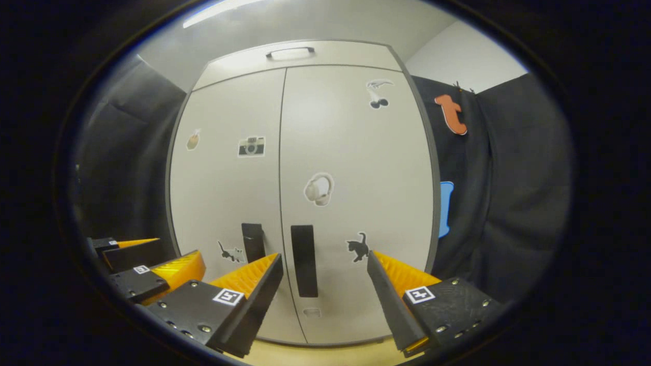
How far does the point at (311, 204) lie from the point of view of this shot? Somewhere near 19.8 centimeters.
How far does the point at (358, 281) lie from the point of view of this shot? Somewhere near 18.8 centimeters.
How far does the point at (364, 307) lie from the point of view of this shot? Somewhere near 18.4 centimeters.
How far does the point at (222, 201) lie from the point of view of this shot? Somewhere near 19.8 centimeters.
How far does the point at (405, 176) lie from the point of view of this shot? Somewhere near 20.0 centimeters.
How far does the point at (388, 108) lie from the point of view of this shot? Somewhere near 20.9 centimeters.
